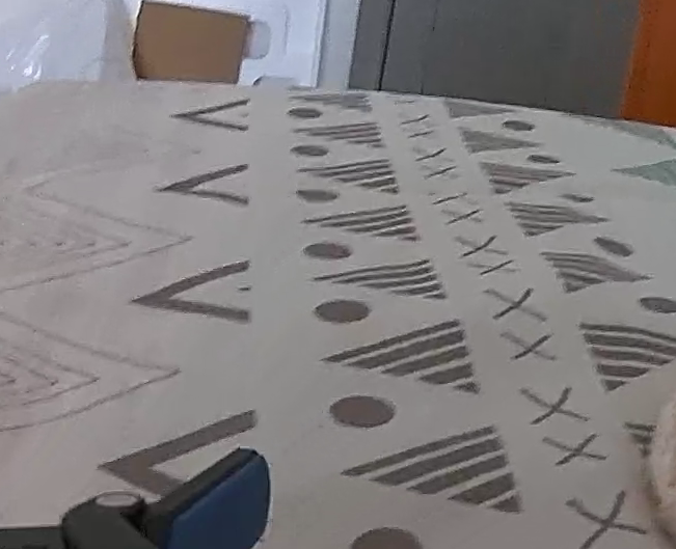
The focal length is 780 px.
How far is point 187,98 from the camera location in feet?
1.424

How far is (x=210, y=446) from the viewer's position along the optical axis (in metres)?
0.213

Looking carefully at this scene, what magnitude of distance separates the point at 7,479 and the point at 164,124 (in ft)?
0.810

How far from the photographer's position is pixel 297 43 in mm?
1610

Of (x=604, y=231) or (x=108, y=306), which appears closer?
(x=108, y=306)

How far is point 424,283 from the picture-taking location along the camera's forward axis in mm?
289

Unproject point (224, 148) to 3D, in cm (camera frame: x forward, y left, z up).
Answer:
(37.8, 5.7, 6.1)

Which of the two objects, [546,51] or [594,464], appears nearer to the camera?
[594,464]

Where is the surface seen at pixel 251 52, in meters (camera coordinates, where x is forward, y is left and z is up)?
(1.616, 0.197, 0.473)

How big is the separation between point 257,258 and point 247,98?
0.571ft

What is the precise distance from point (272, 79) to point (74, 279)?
143.5cm

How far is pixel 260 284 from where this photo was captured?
28.2cm

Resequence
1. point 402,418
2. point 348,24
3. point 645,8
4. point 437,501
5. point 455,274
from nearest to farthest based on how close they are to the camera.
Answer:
1. point 437,501
2. point 402,418
3. point 455,274
4. point 645,8
5. point 348,24

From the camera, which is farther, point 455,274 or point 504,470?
point 455,274

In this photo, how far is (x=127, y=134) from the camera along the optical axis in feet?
1.270

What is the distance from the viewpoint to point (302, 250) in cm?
30.4

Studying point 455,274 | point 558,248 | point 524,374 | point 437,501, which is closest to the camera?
point 437,501

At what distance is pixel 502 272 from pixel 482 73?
1.462 meters

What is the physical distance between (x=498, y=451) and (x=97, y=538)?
15.3cm

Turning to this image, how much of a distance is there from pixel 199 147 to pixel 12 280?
0.135 metres

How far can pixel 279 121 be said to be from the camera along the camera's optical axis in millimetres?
411

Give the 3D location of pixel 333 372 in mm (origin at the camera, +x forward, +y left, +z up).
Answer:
(244, 2, -31)

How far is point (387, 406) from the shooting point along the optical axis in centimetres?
23.2
